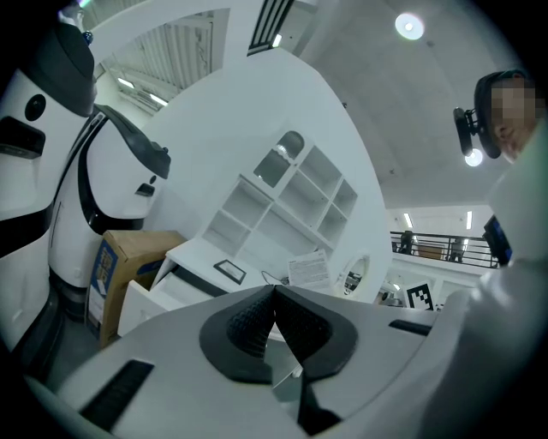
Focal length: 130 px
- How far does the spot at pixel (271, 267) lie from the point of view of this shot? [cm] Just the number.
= 110.6
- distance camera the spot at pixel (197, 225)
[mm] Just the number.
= 915
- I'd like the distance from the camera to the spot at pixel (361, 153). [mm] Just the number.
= 1519
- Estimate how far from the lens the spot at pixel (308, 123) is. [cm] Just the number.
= 121.7
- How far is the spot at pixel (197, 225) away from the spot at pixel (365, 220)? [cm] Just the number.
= 189.3
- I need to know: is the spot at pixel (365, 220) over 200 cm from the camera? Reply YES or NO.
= NO
